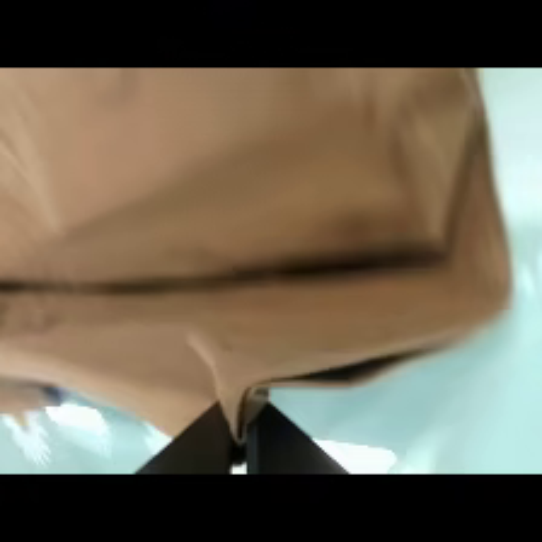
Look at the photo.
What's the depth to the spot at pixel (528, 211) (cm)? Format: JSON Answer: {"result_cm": 20.3}
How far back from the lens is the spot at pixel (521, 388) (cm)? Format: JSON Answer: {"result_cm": 22.7}
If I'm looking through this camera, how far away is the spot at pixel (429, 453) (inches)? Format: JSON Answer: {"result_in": 10.4}
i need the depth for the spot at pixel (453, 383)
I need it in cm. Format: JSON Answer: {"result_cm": 24.3}
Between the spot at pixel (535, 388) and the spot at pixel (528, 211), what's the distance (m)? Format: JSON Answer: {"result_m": 0.072}
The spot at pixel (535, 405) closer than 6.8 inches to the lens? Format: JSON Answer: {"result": false}
